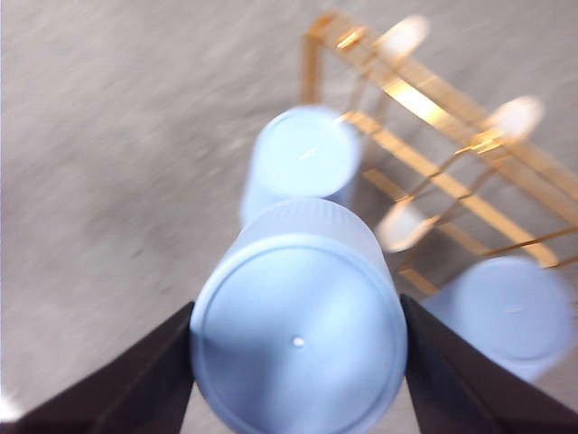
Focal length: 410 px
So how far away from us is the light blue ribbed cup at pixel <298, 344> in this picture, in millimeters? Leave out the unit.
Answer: 107
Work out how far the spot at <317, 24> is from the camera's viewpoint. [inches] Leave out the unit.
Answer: 9
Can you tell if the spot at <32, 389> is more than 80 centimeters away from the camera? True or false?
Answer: false
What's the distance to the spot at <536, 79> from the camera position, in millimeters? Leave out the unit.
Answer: 401
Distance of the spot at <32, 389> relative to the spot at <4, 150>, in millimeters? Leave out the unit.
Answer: 227
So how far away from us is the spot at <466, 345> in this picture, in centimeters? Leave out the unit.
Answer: 9
